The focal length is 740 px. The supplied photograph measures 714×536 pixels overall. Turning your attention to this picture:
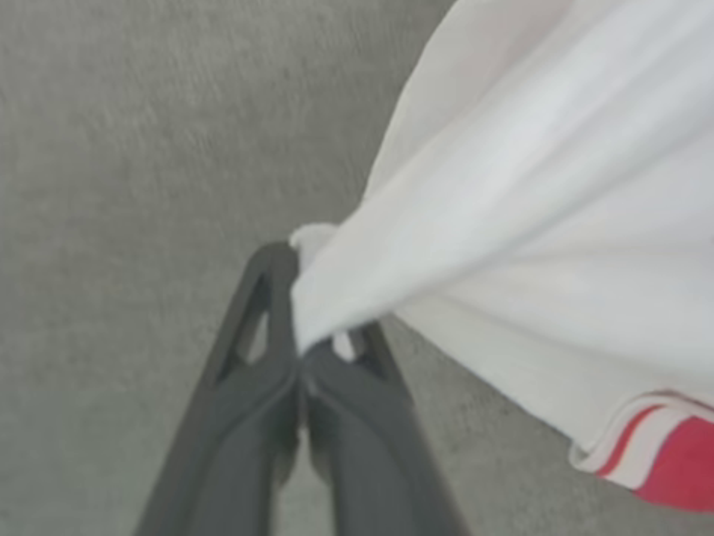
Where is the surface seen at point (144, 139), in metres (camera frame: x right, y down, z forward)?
(-0.063, -0.037, 0.214)

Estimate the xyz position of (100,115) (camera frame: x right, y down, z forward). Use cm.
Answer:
(-7.7, -4.5, 21.5)

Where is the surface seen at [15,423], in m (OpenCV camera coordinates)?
(-0.094, 0.043, 0.209)

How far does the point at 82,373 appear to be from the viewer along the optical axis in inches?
8.25

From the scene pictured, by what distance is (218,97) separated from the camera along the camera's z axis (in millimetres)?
216

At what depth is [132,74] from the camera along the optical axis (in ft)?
0.710

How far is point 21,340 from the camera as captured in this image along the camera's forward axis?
210 millimetres

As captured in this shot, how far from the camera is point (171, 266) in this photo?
0.211 m

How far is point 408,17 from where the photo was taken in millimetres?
218

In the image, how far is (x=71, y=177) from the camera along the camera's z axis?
21.4 cm

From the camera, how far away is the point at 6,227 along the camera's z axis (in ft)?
0.697

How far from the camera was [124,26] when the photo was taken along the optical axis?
21.8 cm
